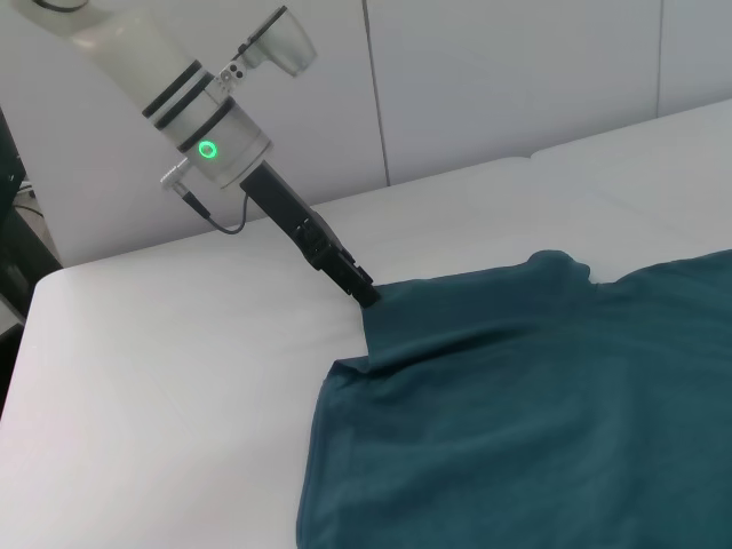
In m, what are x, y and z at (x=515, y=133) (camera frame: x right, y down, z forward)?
(0.182, -0.183, 0.884)

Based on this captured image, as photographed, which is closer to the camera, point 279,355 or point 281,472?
point 281,472

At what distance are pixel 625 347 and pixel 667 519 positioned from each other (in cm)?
15.4

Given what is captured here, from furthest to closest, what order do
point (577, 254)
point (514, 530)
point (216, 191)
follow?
point (216, 191), point (577, 254), point (514, 530)

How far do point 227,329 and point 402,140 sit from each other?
0.360m

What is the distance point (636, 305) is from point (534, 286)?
0.078 meters

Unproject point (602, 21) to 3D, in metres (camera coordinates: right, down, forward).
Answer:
(0.278, -0.310, 0.846)

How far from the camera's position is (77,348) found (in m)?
0.616

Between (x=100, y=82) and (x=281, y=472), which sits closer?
(x=281, y=472)

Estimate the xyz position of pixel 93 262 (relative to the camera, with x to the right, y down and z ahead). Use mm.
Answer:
(-314, -16, 785)

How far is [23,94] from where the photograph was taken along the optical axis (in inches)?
27.85

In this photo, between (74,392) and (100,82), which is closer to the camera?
(74,392)

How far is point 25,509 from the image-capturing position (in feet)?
1.449

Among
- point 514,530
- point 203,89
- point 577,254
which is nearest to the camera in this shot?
point 514,530

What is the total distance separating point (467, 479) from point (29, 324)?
18.86 inches

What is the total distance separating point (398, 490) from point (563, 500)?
0.296ft

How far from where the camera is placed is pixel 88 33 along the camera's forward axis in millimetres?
441

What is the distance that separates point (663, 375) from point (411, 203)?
0.398 meters

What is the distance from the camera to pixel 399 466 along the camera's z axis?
0.414 metres

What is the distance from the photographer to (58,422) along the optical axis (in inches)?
20.46

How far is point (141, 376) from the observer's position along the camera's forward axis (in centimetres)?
55.8

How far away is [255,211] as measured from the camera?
0.837 meters

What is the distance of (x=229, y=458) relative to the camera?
1.493 feet
